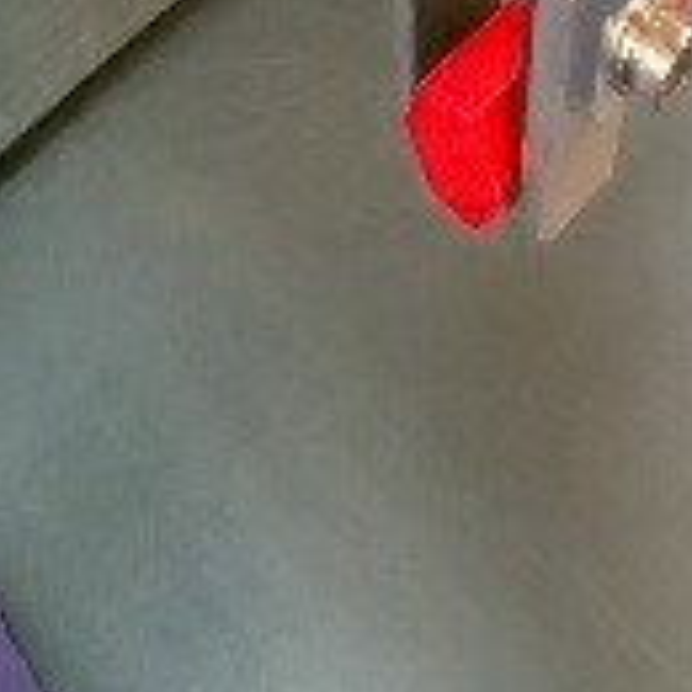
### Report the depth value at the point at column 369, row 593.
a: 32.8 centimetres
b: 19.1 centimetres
b

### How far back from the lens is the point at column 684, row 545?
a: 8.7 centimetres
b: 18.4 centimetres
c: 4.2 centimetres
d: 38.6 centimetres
b

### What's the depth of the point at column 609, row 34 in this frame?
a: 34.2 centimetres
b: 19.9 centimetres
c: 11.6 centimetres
c

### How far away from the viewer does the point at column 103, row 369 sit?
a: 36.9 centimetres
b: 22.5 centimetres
b

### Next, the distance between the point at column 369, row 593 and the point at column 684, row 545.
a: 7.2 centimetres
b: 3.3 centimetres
a

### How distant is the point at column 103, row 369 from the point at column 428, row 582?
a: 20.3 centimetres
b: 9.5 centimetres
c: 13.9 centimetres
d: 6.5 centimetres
b

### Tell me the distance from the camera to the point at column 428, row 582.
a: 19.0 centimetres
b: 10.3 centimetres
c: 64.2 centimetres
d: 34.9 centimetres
a

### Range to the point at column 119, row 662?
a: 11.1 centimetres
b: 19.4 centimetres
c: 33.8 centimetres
b

